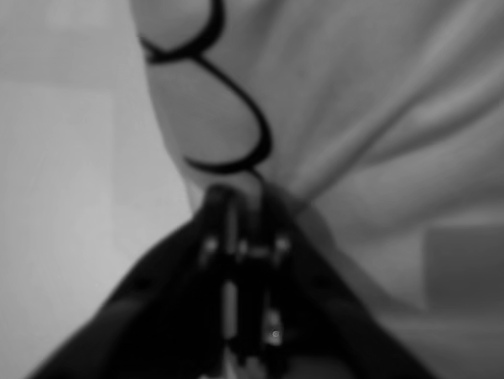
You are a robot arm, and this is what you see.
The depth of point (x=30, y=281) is 12.0 cm.
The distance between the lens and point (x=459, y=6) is 12.1 cm.
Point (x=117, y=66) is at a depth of 12.2 cm.
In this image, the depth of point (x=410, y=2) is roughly 12.2 cm.
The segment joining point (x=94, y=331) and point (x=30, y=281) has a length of 6.1 cm.
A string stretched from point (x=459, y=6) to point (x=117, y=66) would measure 8.9 cm.
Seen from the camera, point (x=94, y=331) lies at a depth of 7.0 cm.
